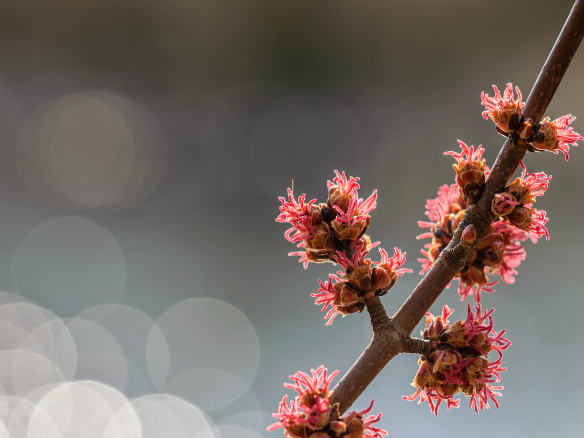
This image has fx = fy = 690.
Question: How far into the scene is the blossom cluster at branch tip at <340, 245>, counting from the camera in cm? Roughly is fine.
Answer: 8

